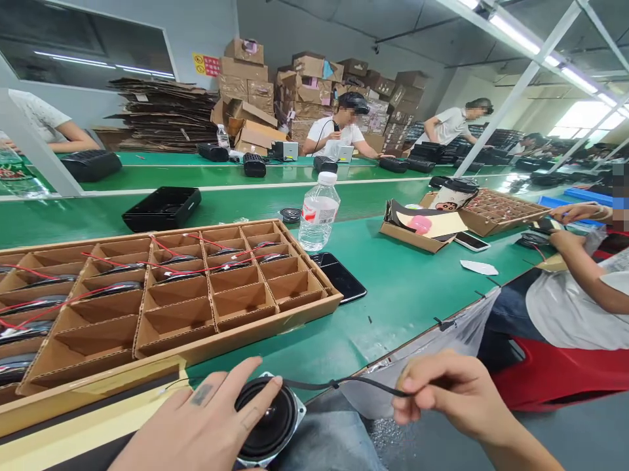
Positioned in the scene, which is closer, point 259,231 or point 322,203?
point 322,203

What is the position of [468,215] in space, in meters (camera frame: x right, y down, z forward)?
(0.492, -0.084, 0.639)

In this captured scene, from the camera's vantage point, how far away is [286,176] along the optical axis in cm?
140.2

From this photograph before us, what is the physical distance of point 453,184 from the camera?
1.897 ft

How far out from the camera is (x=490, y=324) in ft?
2.204

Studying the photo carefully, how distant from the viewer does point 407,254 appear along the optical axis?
0.510 m

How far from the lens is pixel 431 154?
5.828 ft

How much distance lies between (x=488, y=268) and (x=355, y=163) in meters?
1.341

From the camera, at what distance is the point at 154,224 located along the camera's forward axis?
0.452m

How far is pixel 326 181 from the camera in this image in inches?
13.99

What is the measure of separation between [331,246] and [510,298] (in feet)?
2.194

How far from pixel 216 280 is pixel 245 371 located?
0.166 meters

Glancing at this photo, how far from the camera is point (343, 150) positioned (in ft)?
4.801

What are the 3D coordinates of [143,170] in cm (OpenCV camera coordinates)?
(-76.1, -38.3, 92.8)

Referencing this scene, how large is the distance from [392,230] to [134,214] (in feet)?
1.961

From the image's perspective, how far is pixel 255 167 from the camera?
921 mm

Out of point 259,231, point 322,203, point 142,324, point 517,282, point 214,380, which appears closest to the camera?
point 214,380

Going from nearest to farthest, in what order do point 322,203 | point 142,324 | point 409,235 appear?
1. point 142,324
2. point 322,203
3. point 409,235

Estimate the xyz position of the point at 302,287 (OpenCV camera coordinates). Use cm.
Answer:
(-2.1, 12.0, 35.2)

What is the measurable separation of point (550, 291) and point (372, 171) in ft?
4.362

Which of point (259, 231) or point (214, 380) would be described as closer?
point (214, 380)

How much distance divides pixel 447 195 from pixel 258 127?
288.1 centimetres
